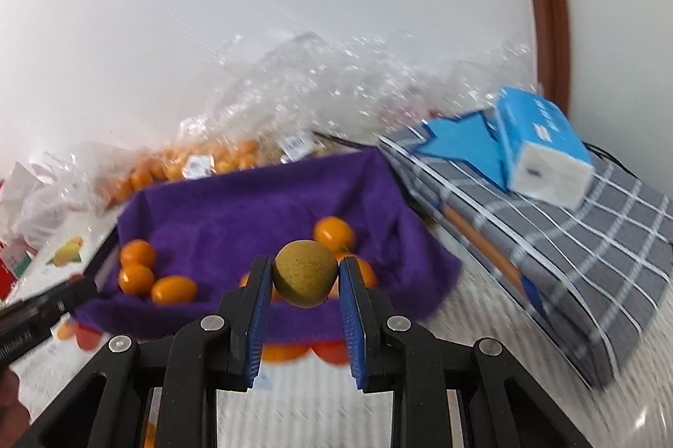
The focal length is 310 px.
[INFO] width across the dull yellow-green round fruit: 24 millimeters
